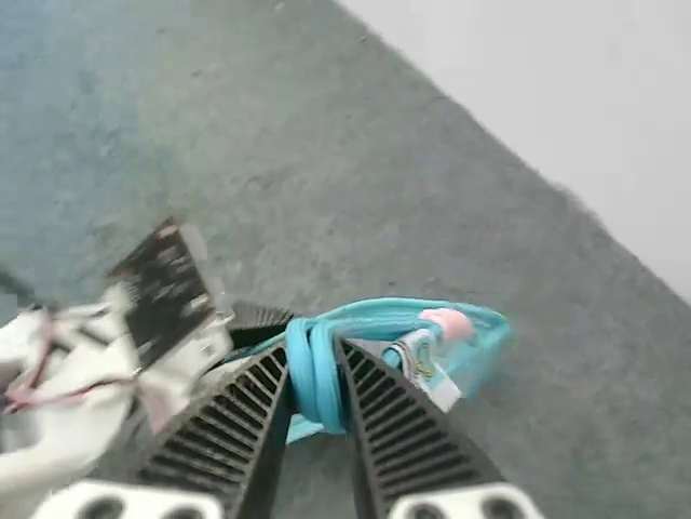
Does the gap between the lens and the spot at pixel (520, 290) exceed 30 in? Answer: no
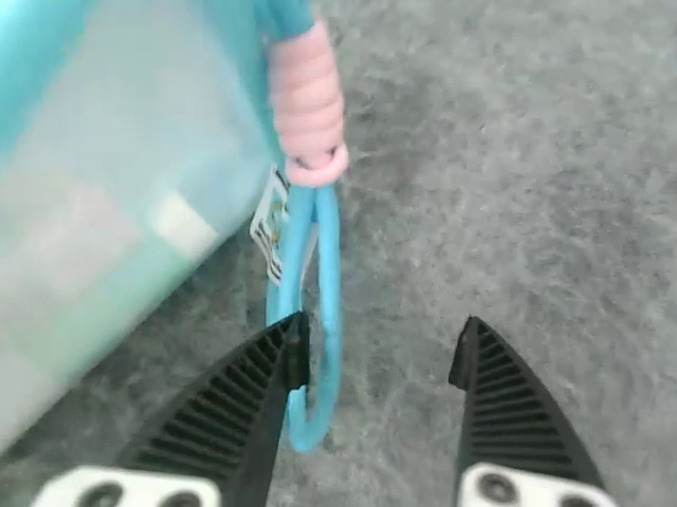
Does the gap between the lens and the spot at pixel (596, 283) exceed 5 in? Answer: yes
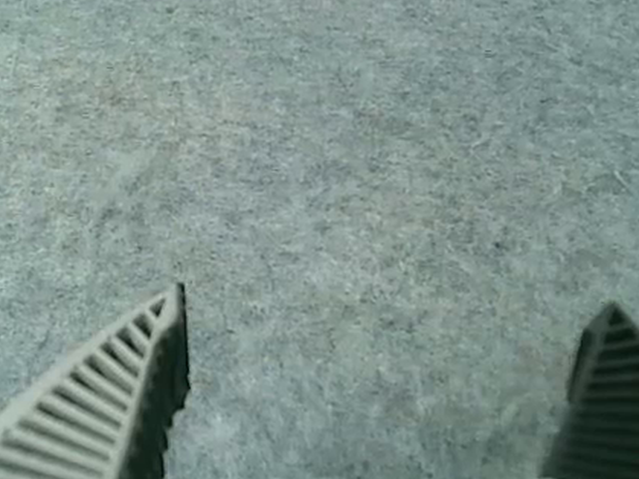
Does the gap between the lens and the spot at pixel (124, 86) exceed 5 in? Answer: yes
